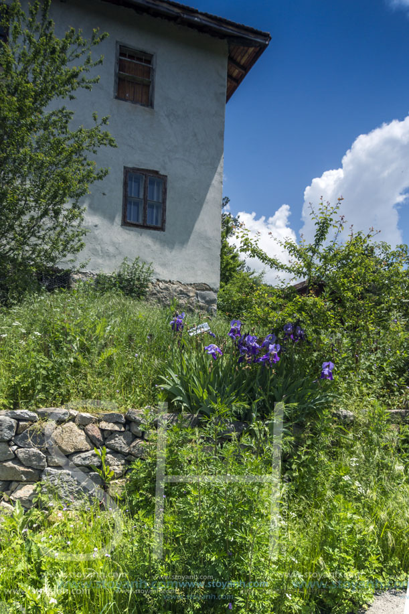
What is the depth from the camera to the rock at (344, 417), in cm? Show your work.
Edges: (336, 410), (353, 421)
True size parallel to the image plane ~ 20.5 cm
Size in the image = sqrt((353 - 336)**2 + (421 - 410)**2) = 20 px
Focal length ~ 380 px
Depth = focal length * true size / size in the image = 380 * 20.5 / 20 = 389.5 cm
